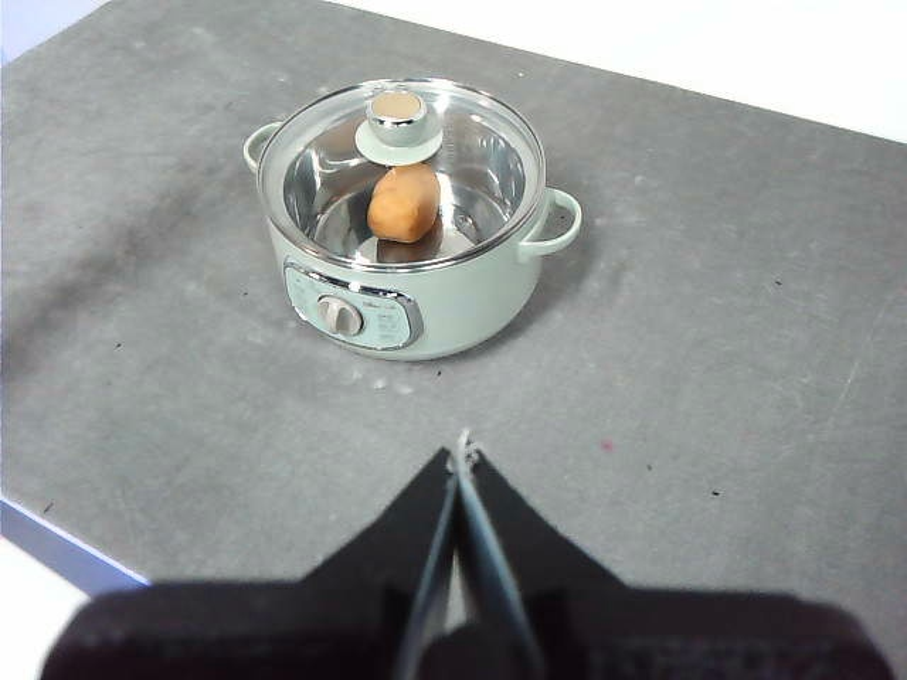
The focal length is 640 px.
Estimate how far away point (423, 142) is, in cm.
51.7
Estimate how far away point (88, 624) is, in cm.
5.3
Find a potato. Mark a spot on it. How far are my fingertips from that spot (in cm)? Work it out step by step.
Where the fingertips would meet: pixel (469, 491), depth: about 12.3 cm
Potato: pixel (401, 201), depth: about 56.0 cm
Forward = object depth - fingertip depth = 56.0 - 12.3 = 43.7 cm
Right of the fingertips: about -5.6 cm
Down from the fingertips: about -14.9 cm
Total distance = sqrt(forward^2 + right^2 + down^2) = sqrt(43.7^2 + (-5.6)^2 + (-14.9)^2) = 46.5 cm
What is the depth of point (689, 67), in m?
0.803
